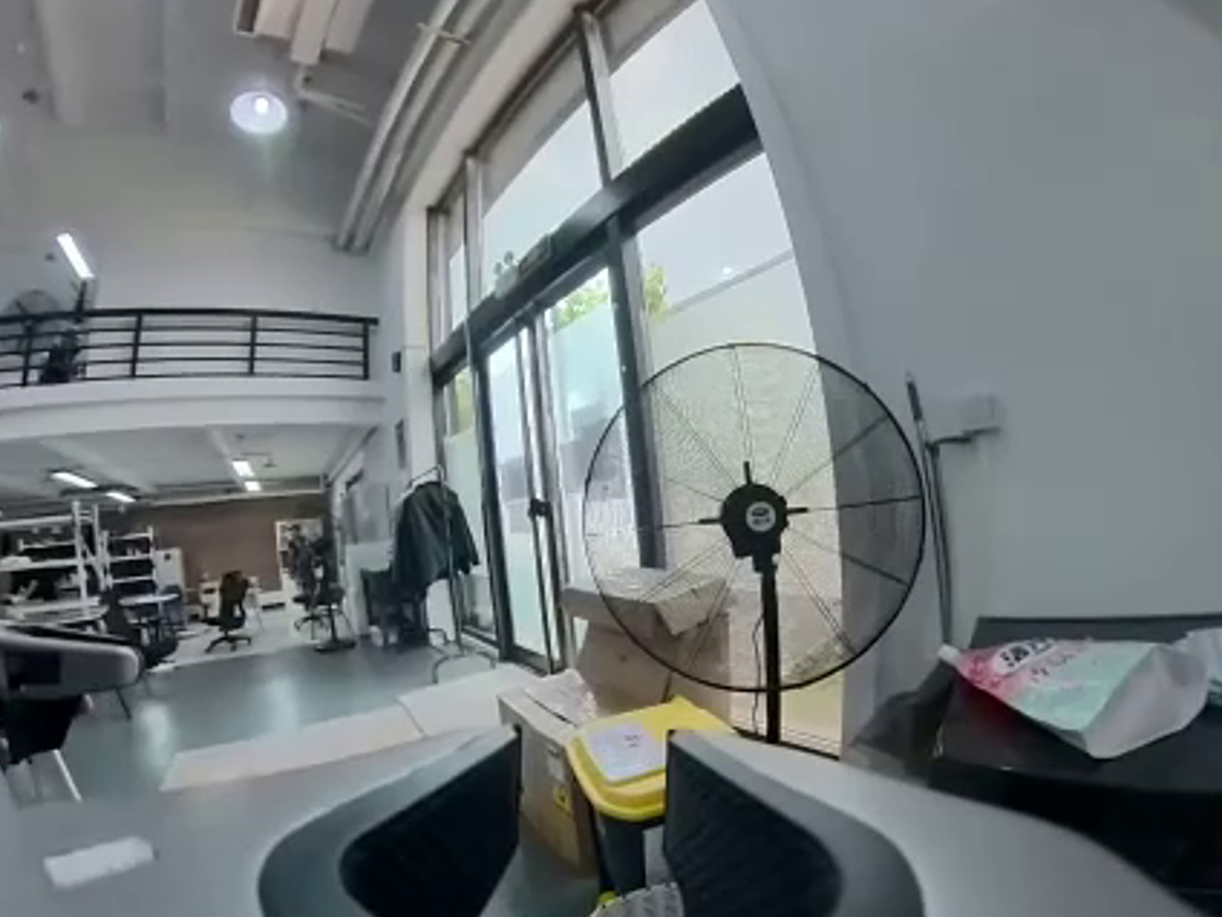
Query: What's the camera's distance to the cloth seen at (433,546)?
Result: 3.127 meters
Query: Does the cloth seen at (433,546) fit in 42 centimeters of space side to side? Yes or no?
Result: no
